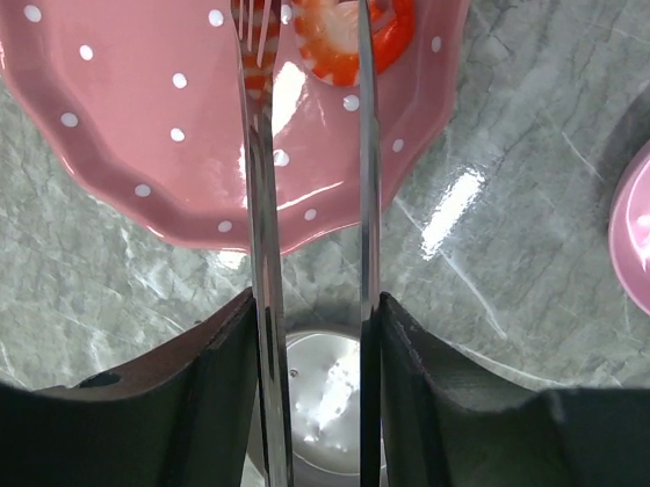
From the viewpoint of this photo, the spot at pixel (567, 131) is 193 millimeters away.
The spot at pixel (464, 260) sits 227 millimeters from the camera.
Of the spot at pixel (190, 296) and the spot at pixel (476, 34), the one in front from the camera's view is the spot at pixel (476, 34).
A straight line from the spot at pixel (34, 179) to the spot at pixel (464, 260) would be 233 millimeters long.
